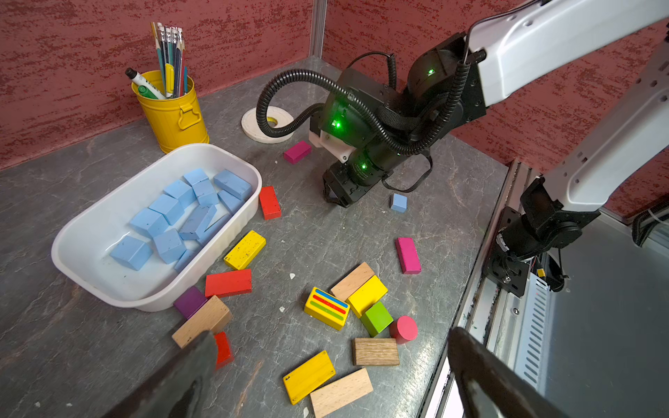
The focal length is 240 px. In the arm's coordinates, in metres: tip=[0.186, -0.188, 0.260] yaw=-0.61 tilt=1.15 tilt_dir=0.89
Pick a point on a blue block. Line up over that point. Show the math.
Blue block: pixel (133, 251)
Spot straight below the gripper: (301, 385)
Error right in the image ~ -0.238 m
Error up in the image ~ 0.138 m
Image right, in the arm's axes = (cos(yaw), sin(yaw)) = (cos(-0.61), sin(-0.61)) = (0.820, -0.573)
Image up, in the arm's axes = (-sin(yaw), cos(yaw)) = (0.573, 0.820)
Move = error right * image right + error up * image up = -0.238 * (0.820, -0.573) + 0.138 * (0.573, 0.820) = (-0.116, 0.250) m
Target = tip + move = (0.186, -0.188) + (-0.116, 0.250) = (0.070, 0.062) m
Distance to move = sqrt((-0.116)**2 + 0.250**2) = 0.276 m
Lined up to begin with (within 0.02 m)? 0.276 >= 0.02, so no
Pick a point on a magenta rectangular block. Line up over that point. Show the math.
Magenta rectangular block: pixel (409, 262)
Spot straight below the gripper: (301, 385)
Error right in the image ~ 0.172 m
Error up in the image ~ 0.161 m
Image right, in the arm's axes = (cos(yaw), sin(yaw)) = (cos(-0.61), sin(-0.61)) = (0.820, -0.573)
Image up, in the arm's axes = (-sin(yaw), cos(yaw)) = (0.573, 0.820)
Move = error right * image right + error up * image up = 0.172 * (0.820, -0.573) + 0.161 * (0.573, 0.820) = (0.233, 0.033) m
Target = tip + move = (0.186, -0.188) + (0.233, 0.033) = (0.419, -0.155) m
Distance to move = sqrt(0.233**2 + 0.033**2) = 0.235 m
Lined up to begin with (within 0.02 m)? 0.235 >= 0.02, so no
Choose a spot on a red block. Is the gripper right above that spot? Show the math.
Red block: pixel (228, 283)
Spot straight below the gripper: (301, 385)
Error right in the image ~ -0.110 m
Error up in the image ~ 0.110 m
Image right, in the arm's axes = (cos(yaw), sin(yaw)) = (cos(-0.61), sin(-0.61)) = (0.820, -0.573)
Image up, in the arm's axes = (-sin(yaw), cos(yaw)) = (0.573, 0.820)
Move = error right * image right + error up * image up = -0.110 * (0.820, -0.573) + 0.110 * (0.573, 0.820) = (-0.027, 0.153) m
Target = tip + move = (0.186, -0.188) + (-0.027, 0.153) = (0.159, -0.035) m
Distance to move = sqrt((-0.027)**2 + 0.153**2) = 0.155 m
Lined up (within 0.02 m)? 0.155 >= 0.02, so no
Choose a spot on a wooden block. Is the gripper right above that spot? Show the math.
Wooden block: pixel (212, 317)
Spot straight below the gripper: (301, 385)
Error right in the image ~ -0.114 m
Error up in the image ~ 0.064 m
Image right, in the arm's axes = (cos(yaw), sin(yaw)) = (cos(-0.61), sin(-0.61)) = (0.820, -0.573)
Image up, in the arm's axes = (-sin(yaw), cos(yaw)) = (0.573, 0.820)
Move = error right * image right + error up * image up = -0.114 * (0.820, -0.573) + 0.064 * (0.573, 0.820) = (-0.057, 0.118) m
Target = tip + move = (0.186, -0.188) + (-0.057, 0.118) = (0.129, -0.070) m
Distance to move = sqrt((-0.057)**2 + 0.118**2) = 0.131 m
Lined up (within 0.02 m)? 0.131 >= 0.02, so no
